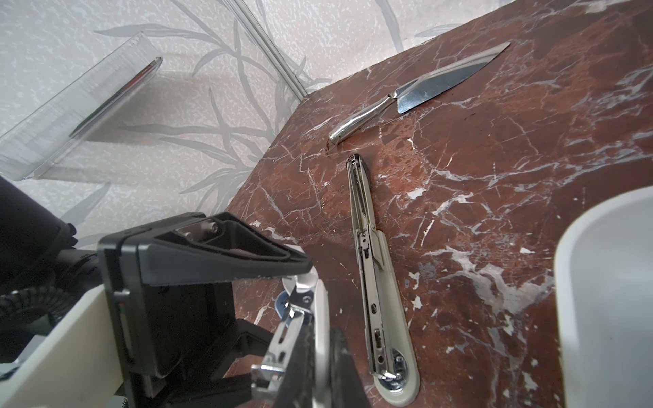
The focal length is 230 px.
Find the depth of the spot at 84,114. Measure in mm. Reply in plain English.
The distance from the camera to the spot at 84,114 is 496 mm.
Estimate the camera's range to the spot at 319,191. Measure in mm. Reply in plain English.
The camera sees the spot at 319,191 at a depth of 419 mm.
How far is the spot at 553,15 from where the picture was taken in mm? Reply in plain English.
The camera is separated from the spot at 553,15 by 306 mm.
